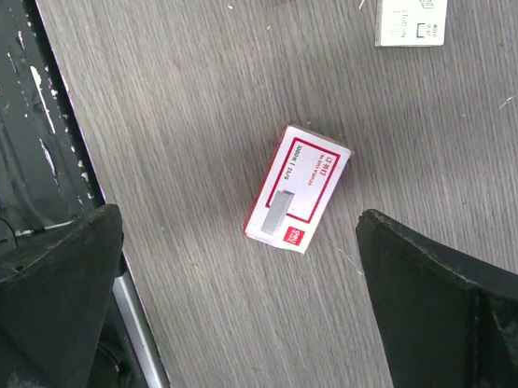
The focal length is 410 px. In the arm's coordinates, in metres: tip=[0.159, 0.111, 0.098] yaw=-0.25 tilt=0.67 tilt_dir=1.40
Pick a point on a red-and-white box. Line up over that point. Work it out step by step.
Red-and-white box: pixel (310, 159)
Going straight down, the gripper lands at: (250, 168)
Error right in the image ≈ 0.033 m
Error up in the image ≈ 0.009 m
Image right, in the arm's axes = (cos(yaw), sin(yaw)) = (cos(-0.25), sin(-0.25)) = (0.969, -0.247)
Image up, in the arm's axes = (-sin(yaw), cos(yaw)) = (0.247, 0.969)
Move = error right × image right + error up × image up = 0.033 × (0.969, -0.247) + 0.009 × (0.247, 0.969) = (0.034, 0.001) m
Target = tip + move = (0.159, 0.111) + (0.034, 0.001) = (0.193, 0.112) m
Length of the move = √(0.034² + 0.001²) = 0.034 m
Lined up to begin with (within 0.02 m)? 0.034 ≥ 0.02, so no
